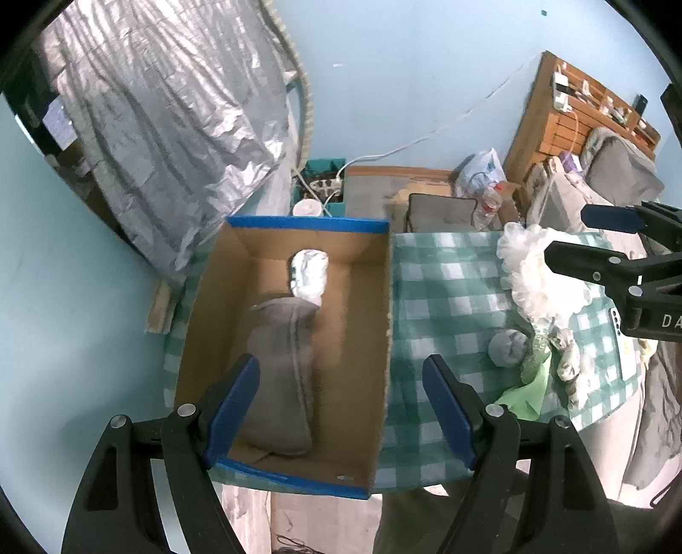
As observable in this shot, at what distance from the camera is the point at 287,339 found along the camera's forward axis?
0.988 feet

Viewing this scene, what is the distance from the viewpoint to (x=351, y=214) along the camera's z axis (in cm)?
129.3

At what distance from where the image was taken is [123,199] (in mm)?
254

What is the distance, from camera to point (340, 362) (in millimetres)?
336

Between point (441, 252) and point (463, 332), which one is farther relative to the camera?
point (441, 252)

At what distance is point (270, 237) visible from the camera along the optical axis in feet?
1.154

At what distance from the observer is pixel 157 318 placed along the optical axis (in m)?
0.345

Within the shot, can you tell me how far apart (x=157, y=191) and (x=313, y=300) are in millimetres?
298

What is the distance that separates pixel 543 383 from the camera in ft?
0.927

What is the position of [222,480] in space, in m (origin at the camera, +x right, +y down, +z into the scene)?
(-0.167, 0.279, 0.270)

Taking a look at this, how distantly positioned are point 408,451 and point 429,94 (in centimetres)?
128.0

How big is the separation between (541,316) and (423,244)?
0.726 ft

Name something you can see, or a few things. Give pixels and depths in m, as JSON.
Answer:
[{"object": "pale blue wall", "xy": [426, 85], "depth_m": 0.849}, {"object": "crinkled silver foil sheet", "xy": [171, 141], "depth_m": 0.311}]

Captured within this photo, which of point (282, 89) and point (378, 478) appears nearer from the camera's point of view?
point (378, 478)

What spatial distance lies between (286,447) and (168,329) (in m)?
0.266

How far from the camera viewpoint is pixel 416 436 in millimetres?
289

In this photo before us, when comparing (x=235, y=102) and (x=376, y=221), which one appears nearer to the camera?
(x=376, y=221)

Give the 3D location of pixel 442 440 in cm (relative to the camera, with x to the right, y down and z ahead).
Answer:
(13.7, 20.3, 28.2)
